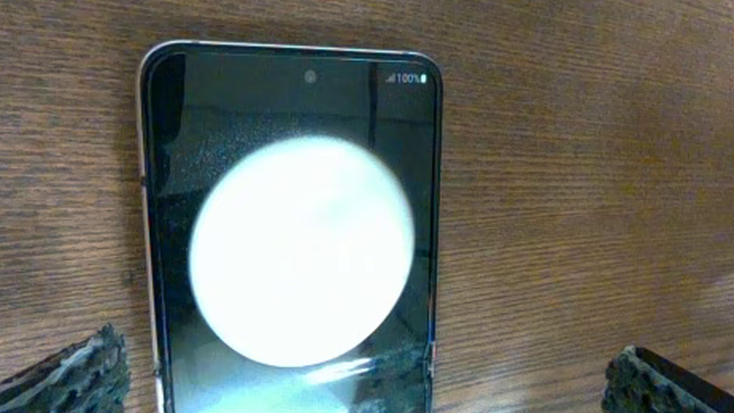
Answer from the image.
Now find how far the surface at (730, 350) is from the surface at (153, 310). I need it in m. Between the surface at (153, 310) and the surface at (730, 350), the distance is 0.246 meters.
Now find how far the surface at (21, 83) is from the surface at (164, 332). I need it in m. Between the surface at (164, 332) and the surface at (21, 83), the distance is 0.057 meters.
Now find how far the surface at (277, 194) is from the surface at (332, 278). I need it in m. Between the surface at (332, 278) and the surface at (277, 194), the distance is 0.026 meters.
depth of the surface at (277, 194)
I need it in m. Looking through the camera, the surface at (277, 194) is about 0.116 meters away.
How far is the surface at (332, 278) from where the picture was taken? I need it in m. As far as I can tell, the surface at (332, 278) is 0.127 meters from the camera.
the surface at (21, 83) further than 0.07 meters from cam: Yes.
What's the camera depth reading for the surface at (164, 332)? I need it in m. Seen from the camera, the surface at (164, 332) lies at a depth of 0.112 meters.
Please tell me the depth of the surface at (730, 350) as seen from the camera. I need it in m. Looking through the camera, the surface at (730, 350) is about 0.231 meters away.
